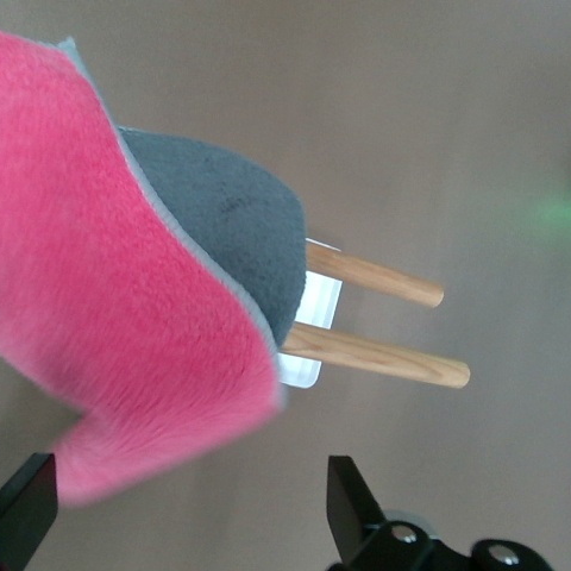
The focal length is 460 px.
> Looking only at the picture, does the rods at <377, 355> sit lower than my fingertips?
no
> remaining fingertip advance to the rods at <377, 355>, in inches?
1.7
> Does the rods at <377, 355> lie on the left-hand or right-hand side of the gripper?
right
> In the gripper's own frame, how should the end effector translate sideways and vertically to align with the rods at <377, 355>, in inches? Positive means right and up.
3.1, 1.2
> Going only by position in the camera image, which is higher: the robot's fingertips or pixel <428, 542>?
the robot's fingertips
